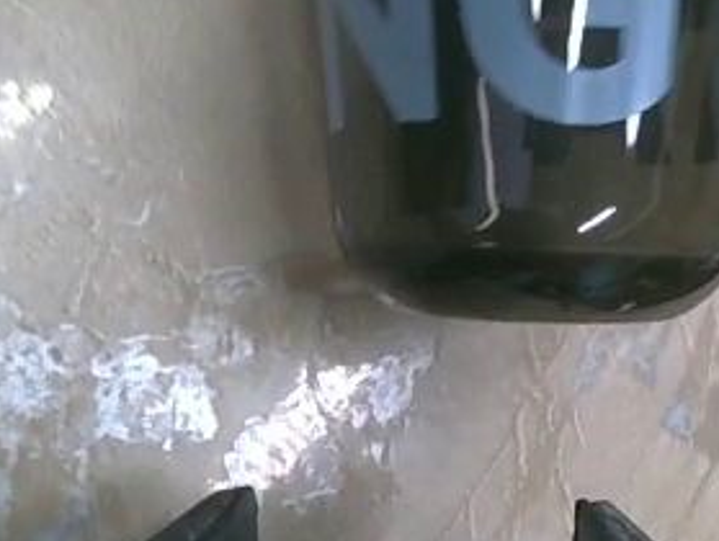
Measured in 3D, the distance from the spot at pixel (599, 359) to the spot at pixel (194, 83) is 96 mm.
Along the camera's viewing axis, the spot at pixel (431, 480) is 184 mm out.
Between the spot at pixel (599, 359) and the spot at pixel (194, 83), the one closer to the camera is the spot at pixel (194, 83).
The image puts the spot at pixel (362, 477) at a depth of 178 mm.
